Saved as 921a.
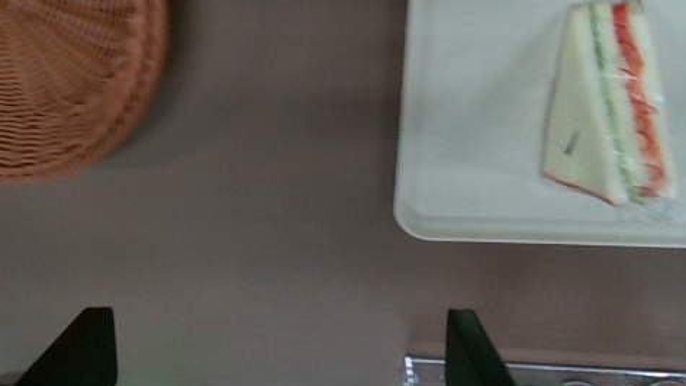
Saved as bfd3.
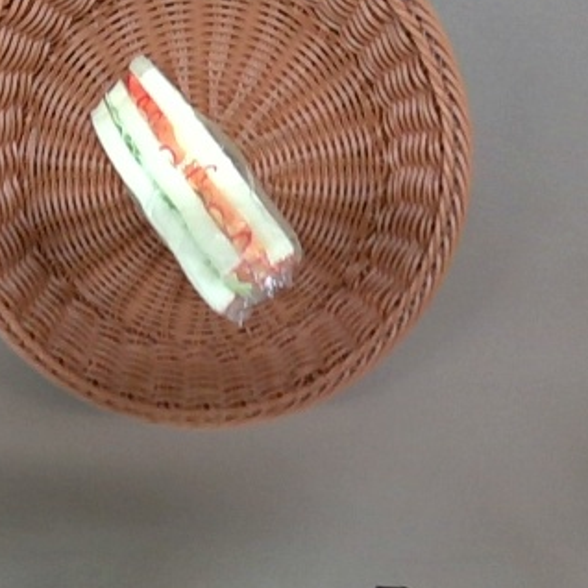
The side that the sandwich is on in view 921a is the right.
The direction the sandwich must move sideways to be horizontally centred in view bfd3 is right.
